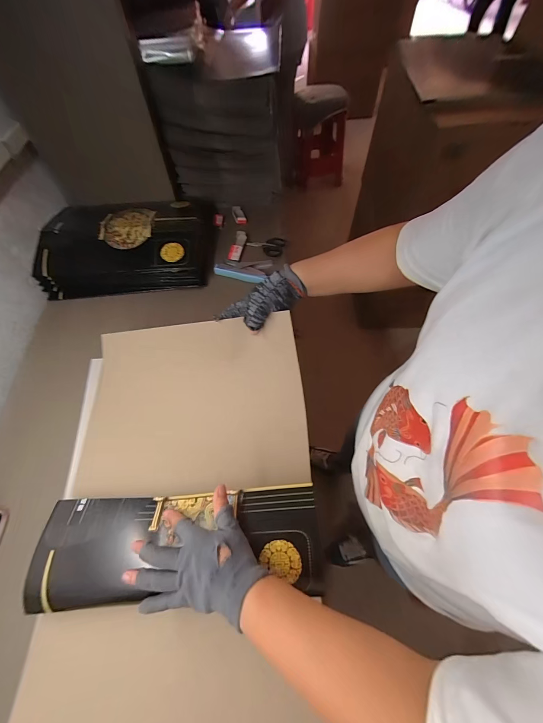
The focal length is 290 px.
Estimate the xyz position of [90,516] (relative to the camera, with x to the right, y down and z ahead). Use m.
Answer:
(-0.265, 0.227, 0.421)

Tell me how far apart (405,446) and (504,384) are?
126 mm

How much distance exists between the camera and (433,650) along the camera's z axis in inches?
32.47

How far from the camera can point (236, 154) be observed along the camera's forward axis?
764mm

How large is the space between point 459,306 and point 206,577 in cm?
38.7

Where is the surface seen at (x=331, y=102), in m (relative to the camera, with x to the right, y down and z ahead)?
(0.336, -1.445, 1.600)

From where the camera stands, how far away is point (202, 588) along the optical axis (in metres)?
0.329

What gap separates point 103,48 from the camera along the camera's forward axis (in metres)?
0.553

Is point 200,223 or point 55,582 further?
point 200,223

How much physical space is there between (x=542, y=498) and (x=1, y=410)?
0.804m

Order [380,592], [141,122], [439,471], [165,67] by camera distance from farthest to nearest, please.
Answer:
[380,592] → [141,122] → [165,67] → [439,471]

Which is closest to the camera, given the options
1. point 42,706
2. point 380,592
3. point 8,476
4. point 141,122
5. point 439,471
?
point 439,471

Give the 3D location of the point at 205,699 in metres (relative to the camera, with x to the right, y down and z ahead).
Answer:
(-0.090, 0.460, 0.392)

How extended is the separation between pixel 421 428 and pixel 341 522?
102.3 centimetres

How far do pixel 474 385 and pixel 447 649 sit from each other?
1.063m

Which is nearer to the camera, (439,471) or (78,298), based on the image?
(439,471)

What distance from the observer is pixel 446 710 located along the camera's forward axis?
8.03 inches

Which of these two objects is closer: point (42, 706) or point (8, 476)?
point (42, 706)

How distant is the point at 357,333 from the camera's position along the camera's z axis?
1.438m

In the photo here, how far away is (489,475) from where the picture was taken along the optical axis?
18.9cm

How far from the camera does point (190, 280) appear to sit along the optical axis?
715 millimetres

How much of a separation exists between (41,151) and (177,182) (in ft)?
1.083

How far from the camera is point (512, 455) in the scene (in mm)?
184
